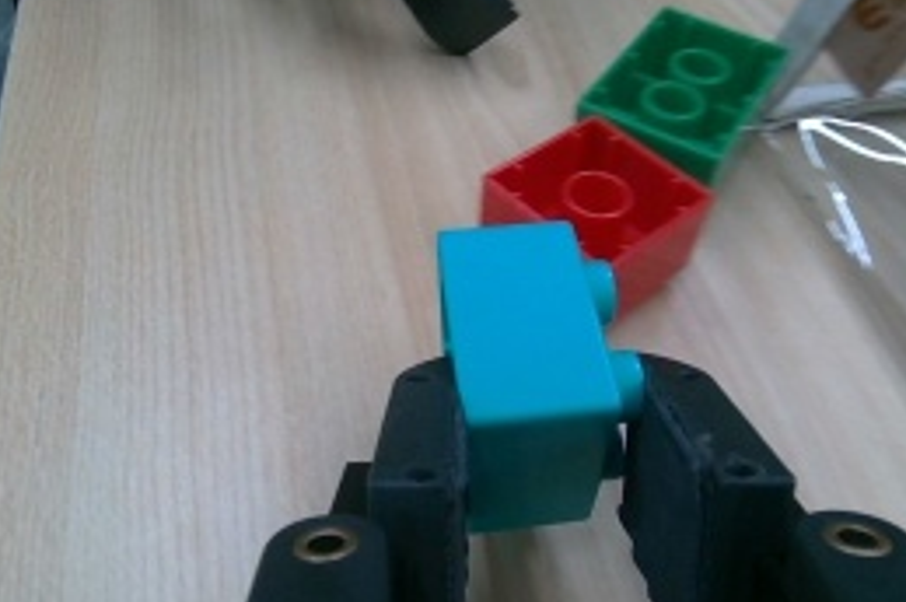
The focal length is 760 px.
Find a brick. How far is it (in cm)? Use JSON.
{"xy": [526, 372], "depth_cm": 8.6}
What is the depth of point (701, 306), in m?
0.156
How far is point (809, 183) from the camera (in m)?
0.180
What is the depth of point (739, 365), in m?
0.148
